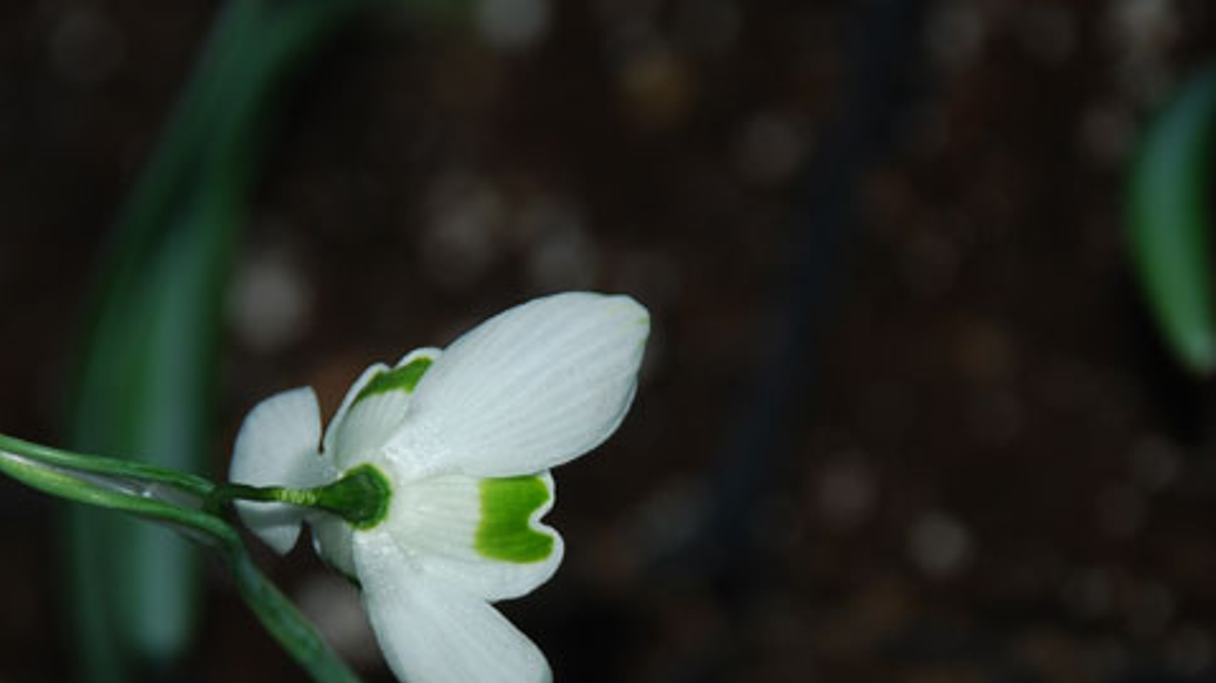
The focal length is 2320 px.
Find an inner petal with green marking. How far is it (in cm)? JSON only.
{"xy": [374, 410], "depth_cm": 16.3}
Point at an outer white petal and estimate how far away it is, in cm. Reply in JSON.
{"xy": [524, 389], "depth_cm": 15.7}
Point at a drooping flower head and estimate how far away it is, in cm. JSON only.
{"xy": [453, 491], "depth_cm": 16.0}
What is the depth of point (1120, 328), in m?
0.242
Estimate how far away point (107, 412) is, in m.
0.227
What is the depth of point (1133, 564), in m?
0.235
